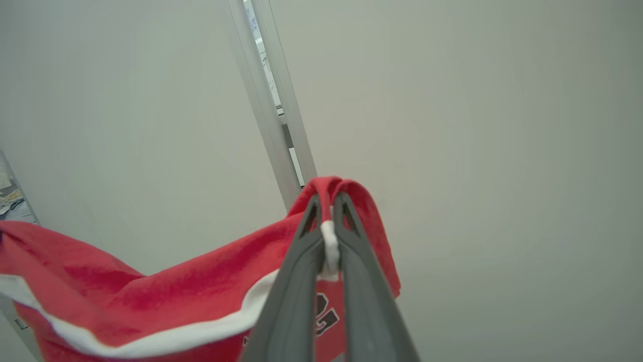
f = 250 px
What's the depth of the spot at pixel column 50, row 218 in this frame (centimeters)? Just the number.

74.1

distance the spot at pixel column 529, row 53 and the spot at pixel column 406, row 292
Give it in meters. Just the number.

0.427

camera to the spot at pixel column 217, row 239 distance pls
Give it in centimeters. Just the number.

56.8

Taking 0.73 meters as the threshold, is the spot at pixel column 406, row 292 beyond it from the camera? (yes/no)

No

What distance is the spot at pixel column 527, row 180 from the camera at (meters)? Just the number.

0.359

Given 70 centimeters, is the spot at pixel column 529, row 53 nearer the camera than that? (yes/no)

Yes

